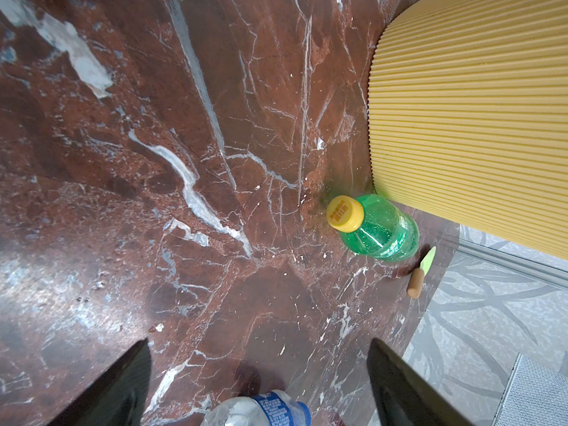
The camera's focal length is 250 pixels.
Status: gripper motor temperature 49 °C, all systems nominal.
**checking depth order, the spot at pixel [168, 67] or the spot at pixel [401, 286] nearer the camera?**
The spot at pixel [168, 67] is closer to the camera.

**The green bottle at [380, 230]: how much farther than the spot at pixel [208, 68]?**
I'd say 0.107 m.

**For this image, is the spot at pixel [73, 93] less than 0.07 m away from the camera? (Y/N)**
N

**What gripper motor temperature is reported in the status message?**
The reported gripper motor temperature is 49 °C.

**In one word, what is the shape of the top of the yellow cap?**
Round

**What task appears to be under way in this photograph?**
Possibly picking up an object

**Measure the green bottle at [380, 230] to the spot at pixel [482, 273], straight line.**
My estimate is 0.795 m.

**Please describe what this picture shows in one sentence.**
A green bottle with a yellow cap stands on a reddish-brown marbled surface beside a ridged yellow object, with a clear bottle with a blue label at the bottom edge and a small knife-like item with a brown handle to the right.

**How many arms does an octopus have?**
Eight arms

